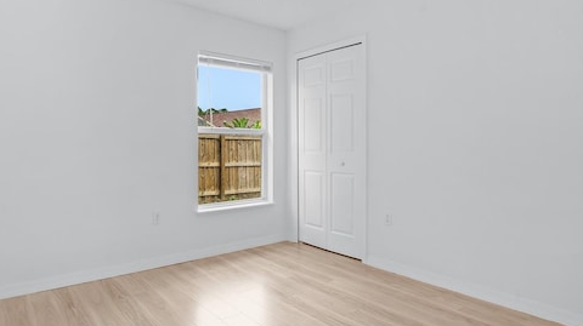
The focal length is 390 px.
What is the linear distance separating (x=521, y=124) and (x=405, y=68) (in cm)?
107

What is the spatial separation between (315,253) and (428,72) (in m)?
2.13

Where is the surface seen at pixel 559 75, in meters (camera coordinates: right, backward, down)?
(1.75, -2.62, -0.58)

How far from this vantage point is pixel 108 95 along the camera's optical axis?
3227 millimetres

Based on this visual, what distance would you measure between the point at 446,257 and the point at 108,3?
357 cm

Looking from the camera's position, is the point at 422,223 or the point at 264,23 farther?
the point at 264,23

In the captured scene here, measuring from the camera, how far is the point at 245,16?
13.2ft

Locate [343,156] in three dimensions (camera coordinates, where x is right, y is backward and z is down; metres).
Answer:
(0.53, -4.07, -0.07)

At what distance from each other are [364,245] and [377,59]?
179cm

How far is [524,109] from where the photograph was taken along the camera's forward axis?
278 cm

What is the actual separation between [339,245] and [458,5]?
251 centimetres

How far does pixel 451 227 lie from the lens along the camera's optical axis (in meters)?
3.23

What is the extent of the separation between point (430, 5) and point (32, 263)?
3.82 meters

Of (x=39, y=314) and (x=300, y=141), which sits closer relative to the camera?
(x=39, y=314)

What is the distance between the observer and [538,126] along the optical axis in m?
2.72

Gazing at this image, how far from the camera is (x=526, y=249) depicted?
2815 mm

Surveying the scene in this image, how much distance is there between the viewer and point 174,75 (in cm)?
363

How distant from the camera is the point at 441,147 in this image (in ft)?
10.7

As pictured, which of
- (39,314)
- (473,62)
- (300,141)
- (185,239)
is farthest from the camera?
(300,141)

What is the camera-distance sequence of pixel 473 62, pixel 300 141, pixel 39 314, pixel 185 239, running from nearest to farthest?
pixel 39 314
pixel 473 62
pixel 185 239
pixel 300 141

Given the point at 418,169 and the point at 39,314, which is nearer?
the point at 39,314

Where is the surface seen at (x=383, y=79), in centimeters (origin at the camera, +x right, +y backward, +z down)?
(85, -363, -79)

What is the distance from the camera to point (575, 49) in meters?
2.55
